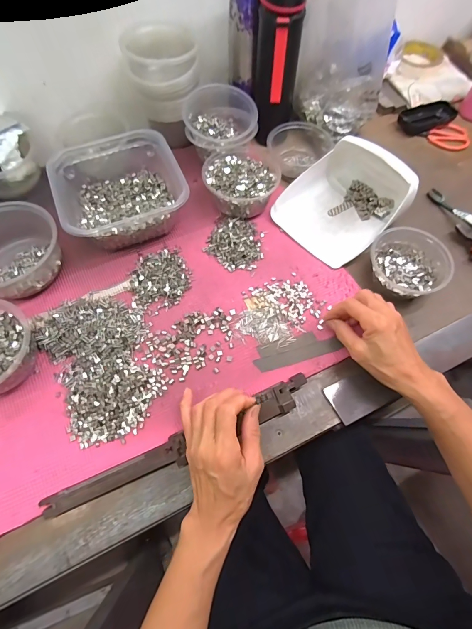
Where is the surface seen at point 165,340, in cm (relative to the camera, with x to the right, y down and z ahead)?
(-9.2, 3.3, 43.5)

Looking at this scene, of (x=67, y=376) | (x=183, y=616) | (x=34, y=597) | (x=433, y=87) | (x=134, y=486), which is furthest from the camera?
(x=34, y=597)

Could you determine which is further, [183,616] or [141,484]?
[141,484]

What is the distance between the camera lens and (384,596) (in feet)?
1.36

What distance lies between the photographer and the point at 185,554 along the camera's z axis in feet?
1.05

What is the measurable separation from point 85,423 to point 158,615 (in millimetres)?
196

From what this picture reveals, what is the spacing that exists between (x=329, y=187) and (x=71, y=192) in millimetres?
411

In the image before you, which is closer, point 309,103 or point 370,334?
point 370,334

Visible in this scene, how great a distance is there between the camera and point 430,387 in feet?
1.16

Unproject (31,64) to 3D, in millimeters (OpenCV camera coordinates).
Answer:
(-316, -387, 517)

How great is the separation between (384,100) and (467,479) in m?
0.69

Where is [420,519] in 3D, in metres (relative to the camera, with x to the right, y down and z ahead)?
(0.472, 0.526, 0.855)

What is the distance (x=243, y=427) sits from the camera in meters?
0.35

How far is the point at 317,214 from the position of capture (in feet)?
1.77

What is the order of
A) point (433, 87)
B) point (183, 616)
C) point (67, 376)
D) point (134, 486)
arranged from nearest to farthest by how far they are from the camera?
point (183, 616) → point (134, 486) → point (67, 376) → point (433, 87)

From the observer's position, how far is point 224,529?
0.32 m

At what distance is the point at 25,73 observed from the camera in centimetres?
52.0

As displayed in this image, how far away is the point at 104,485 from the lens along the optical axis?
0.35 m

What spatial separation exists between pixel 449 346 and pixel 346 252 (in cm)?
18.8

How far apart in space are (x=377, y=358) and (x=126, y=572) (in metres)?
0.84

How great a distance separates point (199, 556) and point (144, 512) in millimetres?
81

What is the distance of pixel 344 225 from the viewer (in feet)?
1.74
